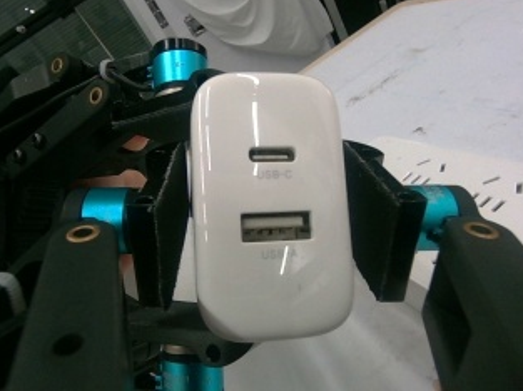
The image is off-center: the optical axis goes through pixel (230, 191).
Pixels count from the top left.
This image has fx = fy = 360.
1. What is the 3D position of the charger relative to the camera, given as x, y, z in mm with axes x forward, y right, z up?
68, 8, -14
